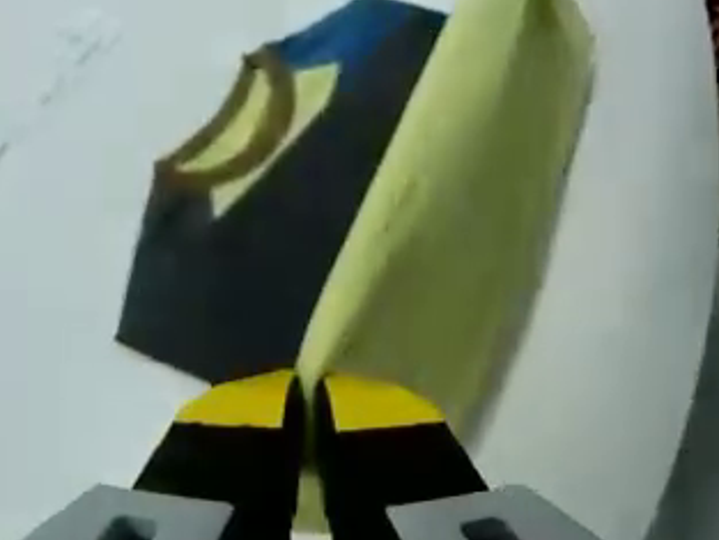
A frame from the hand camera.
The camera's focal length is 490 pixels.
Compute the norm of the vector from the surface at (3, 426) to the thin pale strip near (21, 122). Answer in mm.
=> 281 millimetres
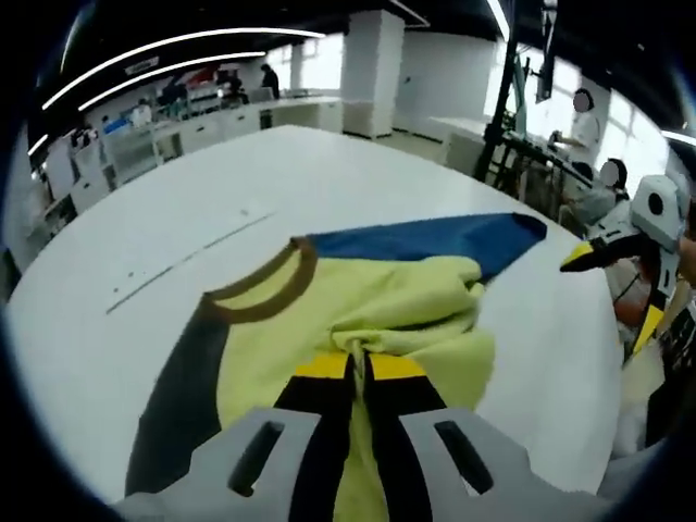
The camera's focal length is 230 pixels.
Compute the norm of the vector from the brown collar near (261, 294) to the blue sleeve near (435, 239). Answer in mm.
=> 219 millimetres
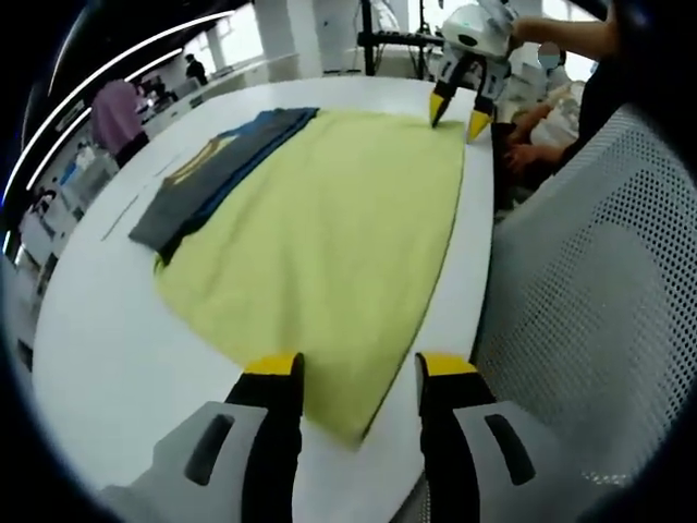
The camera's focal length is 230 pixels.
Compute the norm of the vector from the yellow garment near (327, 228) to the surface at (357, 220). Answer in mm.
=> 25 millimetres
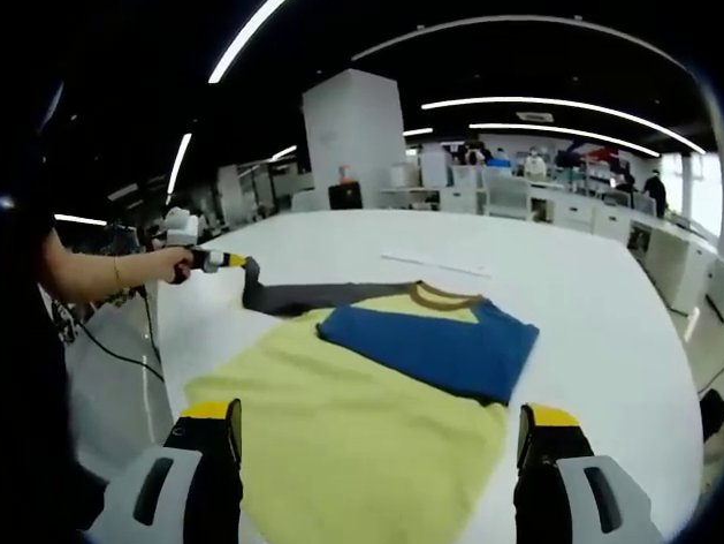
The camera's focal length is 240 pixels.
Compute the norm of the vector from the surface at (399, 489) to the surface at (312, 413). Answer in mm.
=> 126 millimetres
